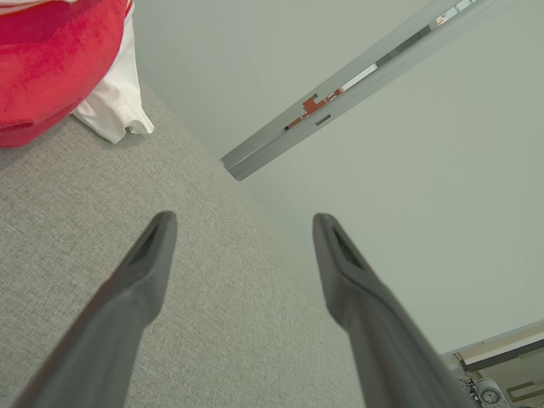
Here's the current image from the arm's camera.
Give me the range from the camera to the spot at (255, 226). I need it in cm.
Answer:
45 cm
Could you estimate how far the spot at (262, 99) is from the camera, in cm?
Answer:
73 cm
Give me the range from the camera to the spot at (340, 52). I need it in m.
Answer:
0.68 m
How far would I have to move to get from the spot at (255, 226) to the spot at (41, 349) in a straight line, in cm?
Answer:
31 cm
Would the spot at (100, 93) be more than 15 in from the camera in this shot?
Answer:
nope
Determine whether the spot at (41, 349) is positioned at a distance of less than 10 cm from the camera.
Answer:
nope
